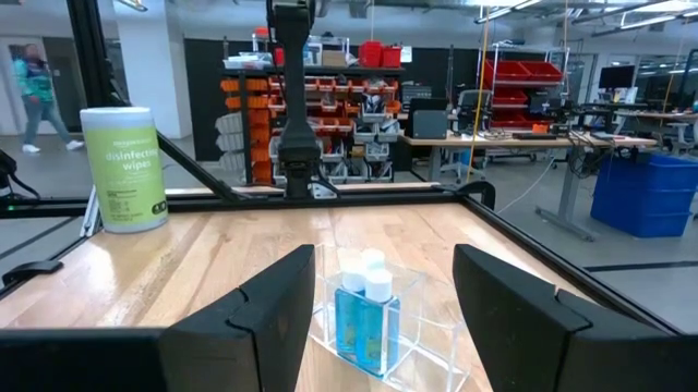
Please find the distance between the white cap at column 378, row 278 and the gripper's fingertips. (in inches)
7.9 inches
